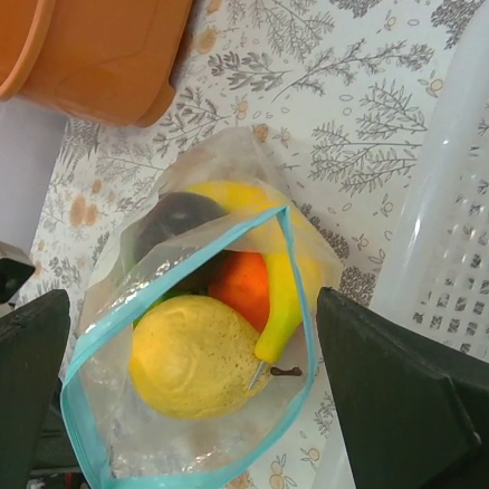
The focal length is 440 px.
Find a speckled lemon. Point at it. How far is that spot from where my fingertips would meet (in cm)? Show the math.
Where the fingertips would meet: pixel (192, 300), depth: about 14.9 cm
Speckled lemon: pixel (192, 366), depth: about 23.8 cm
Forward = object depth - fingertip depth = 23.8 - 14.9 = 8.9 cm
Right of the fingertips: about -0.1 cm
Down from the fingertips: about 4.8 cm
Straight-line distance = sqrt(forward^2 + right^2 + down^2) = sqrt(8.9^2 + (-0.1)^2 + 4.8^2) = 10.1 cm
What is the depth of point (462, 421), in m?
0.067
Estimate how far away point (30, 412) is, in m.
0.114
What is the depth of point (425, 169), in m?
0.176
